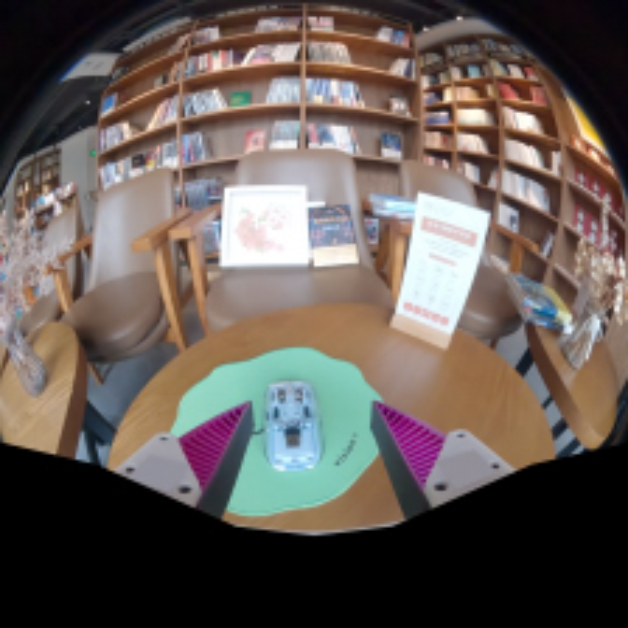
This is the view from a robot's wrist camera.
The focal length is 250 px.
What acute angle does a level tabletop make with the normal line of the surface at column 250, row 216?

32 degrees

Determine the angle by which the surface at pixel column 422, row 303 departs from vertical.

1 degree

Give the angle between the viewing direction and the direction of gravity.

54 degrees

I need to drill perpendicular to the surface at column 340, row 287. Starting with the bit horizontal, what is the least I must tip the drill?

90 degrees

